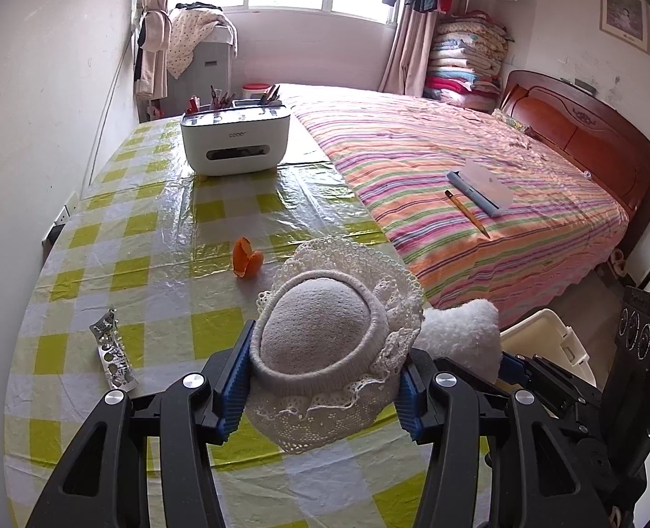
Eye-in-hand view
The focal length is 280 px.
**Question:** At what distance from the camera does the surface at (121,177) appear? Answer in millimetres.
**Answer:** Approximately 473 mm.

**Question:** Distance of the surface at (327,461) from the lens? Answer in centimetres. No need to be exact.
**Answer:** Approximately 19 cm.

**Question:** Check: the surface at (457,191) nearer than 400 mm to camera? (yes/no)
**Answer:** No.

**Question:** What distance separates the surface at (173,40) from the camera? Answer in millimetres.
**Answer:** Approximately 1202 mm.

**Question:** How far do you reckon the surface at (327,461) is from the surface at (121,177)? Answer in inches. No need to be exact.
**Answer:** Approximately 25 in.

